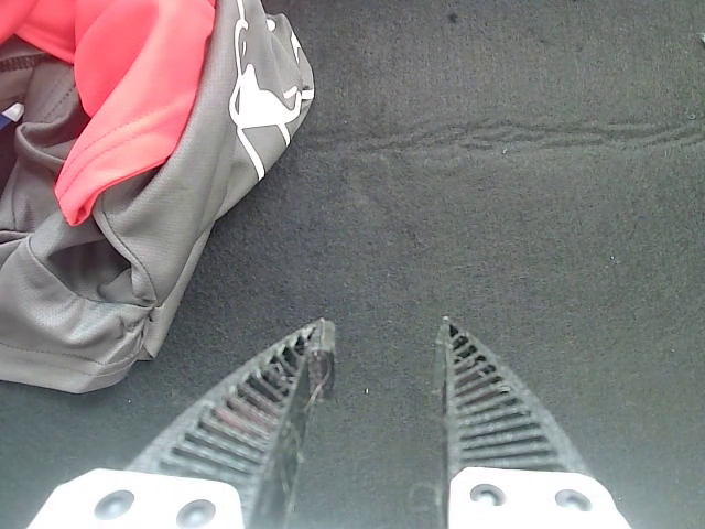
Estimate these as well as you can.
How far are the grey shirt @ (166,244) and the point at (117,204) from each other? Reply in plain English. Answer: About 0.027 meters, straight-line.
What is the direct line distance between the point at (216,413) and the point at (227,472)? Reply in plain English. Answer: ~0.014 meters
Estimate the camera's range to the point at (216,413). Reply in plain English. Answer: Around 0.097 meters.
What is the depth value of the grey shirt @ (166,244)? Reply in plain English. Answer: About 0.227 meters from the camera.
what is distance of the point at (485,266) to the camera
Reply in plain English. Answer: Roughly 0.308 meters from the viewpoint.
Depth estimate for the point at (207,347), please. Reply in plain English. Answer: It's 0.278 meters away.
how far away is the point at (117,204) from the camera in this shot
Reply in plain English. Answer: 0.214 meters or so.
how much further is the point at (552,170) than the point at (227,472) from the cam
Reply in plain English. Answer: Close to 0.237 meters.
